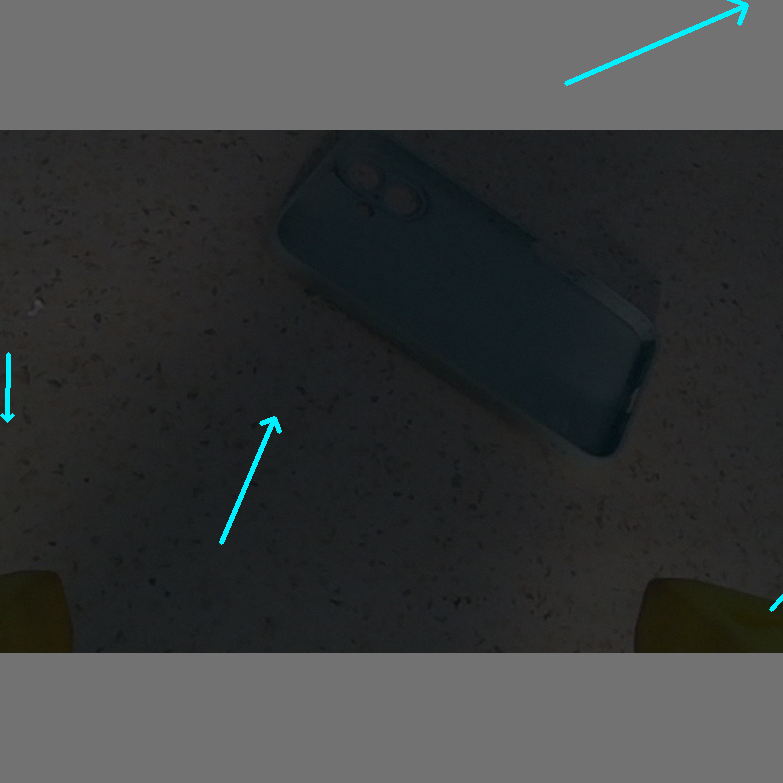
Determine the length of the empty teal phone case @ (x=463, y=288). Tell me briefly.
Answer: I'd guess 0.155 metres.
